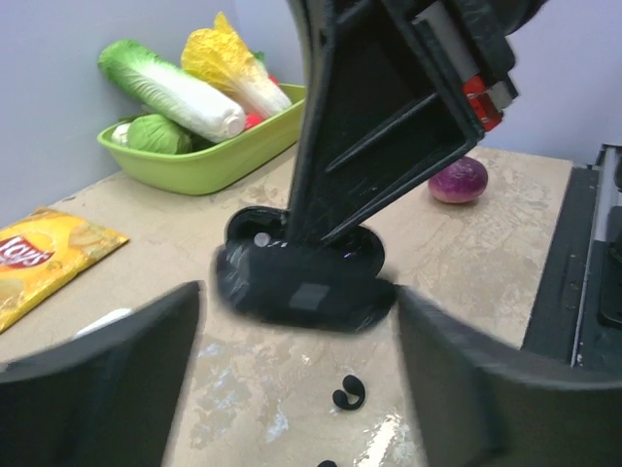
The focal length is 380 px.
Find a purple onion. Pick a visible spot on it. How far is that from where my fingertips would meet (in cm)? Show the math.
Where the fingertips would meet: at (296, 299), depth ≈ 14.8 cm
Purple onion: at (459, 184), depth ≈ 47.4 cm
Ahead = object depth - fingertip depth = 47.4 - 14.8 = 32.6 cm
Right of the fingertips ≈ 18.6 cm
Down from the fingertips ≈ -9.0 cm
Distance = √(ahead² + right² + down²) = √(32.6² + 18.6² + (-9.0)²) = 38.6 cm
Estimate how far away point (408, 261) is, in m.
0.42
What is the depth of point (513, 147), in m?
0.65
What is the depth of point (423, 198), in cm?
52.3
